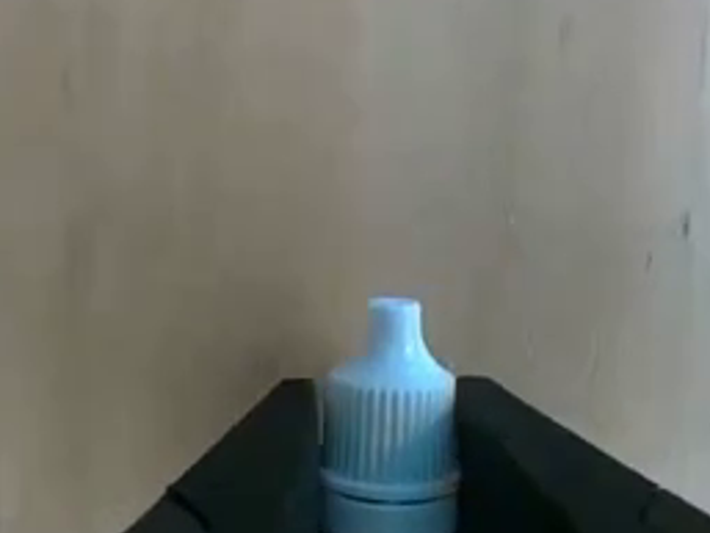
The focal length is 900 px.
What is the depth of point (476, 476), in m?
0.091
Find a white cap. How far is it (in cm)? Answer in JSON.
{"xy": [388, 388], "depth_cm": 9.4}
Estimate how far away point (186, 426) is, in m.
0.111
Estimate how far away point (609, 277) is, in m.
0.113
